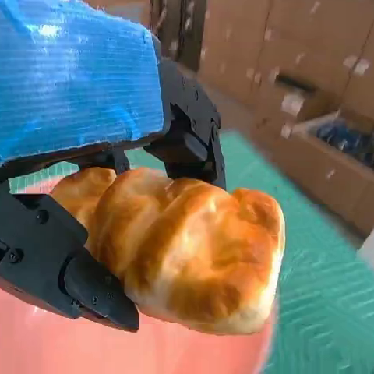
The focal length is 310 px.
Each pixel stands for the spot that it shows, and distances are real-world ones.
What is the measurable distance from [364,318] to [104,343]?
231mm

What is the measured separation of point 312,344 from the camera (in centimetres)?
26.0

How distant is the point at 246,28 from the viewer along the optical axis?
6.580 ft

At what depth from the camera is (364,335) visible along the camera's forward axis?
0.888 ft

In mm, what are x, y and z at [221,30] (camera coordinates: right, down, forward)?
(242, -1107, 2183)

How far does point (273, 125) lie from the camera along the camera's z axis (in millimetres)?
1784

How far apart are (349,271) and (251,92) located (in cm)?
194.9

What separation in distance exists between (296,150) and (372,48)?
0.55 m

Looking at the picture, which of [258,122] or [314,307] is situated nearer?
[314,307]

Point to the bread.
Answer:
(181, 249)

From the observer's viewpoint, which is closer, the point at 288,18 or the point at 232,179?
the point at 232,179

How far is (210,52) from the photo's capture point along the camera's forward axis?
235.3cm

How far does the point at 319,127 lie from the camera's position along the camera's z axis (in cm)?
161.9

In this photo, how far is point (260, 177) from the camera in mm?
455

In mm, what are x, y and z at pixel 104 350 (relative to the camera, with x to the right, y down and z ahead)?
(-64, 127, 230)

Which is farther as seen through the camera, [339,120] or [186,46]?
[186,46]

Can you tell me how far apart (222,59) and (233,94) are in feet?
0.89

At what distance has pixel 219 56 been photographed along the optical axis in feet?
7.46
